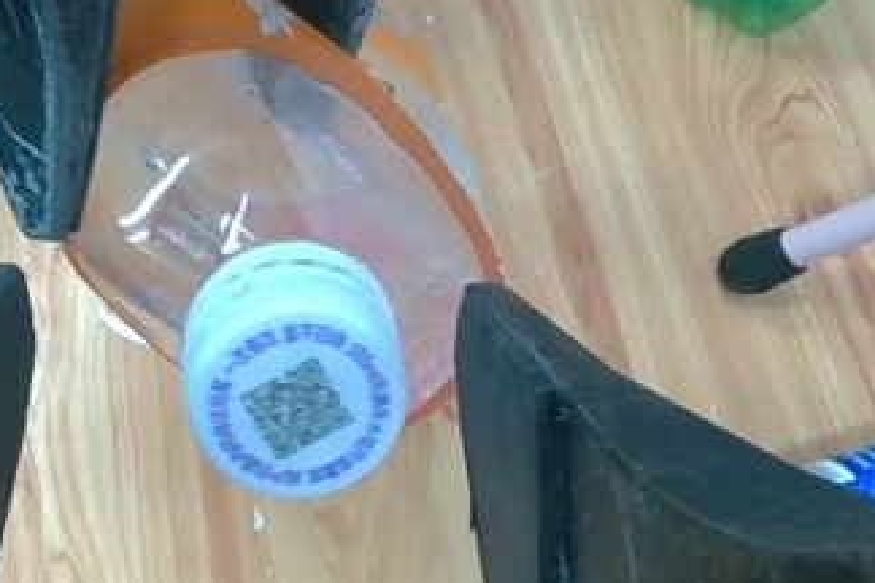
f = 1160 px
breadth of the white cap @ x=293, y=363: 27 mm
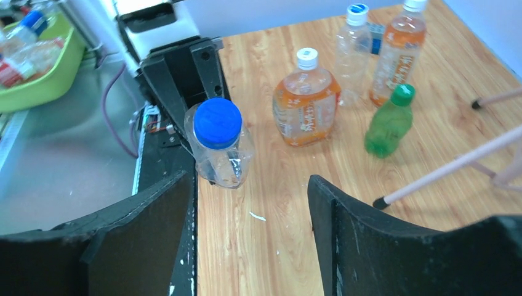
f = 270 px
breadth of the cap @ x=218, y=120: 29 mm
